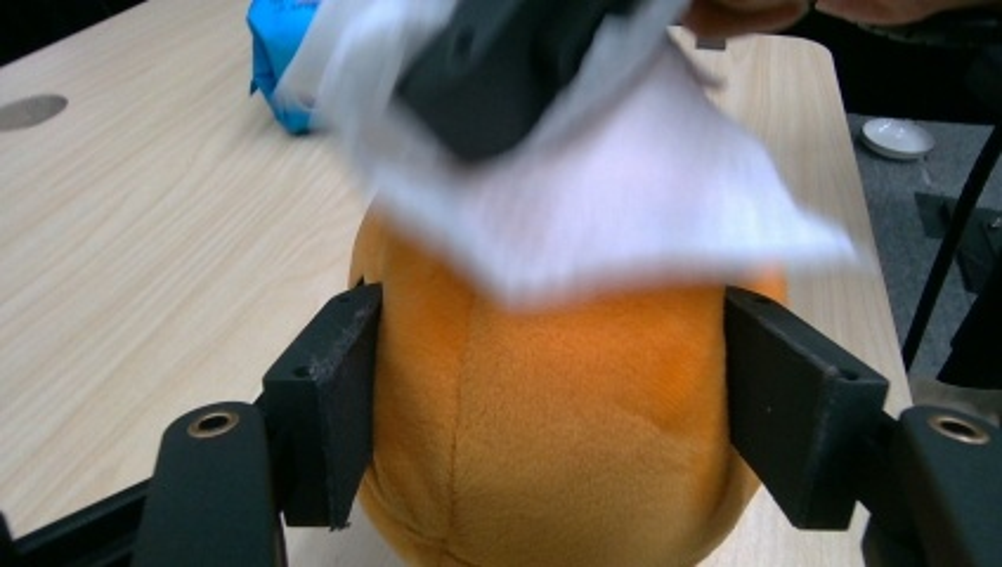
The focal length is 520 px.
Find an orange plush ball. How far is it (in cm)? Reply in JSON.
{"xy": [544, 414], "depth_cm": 7.1}
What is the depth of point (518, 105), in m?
0.078
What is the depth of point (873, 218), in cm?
121.2
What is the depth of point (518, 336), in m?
0.073
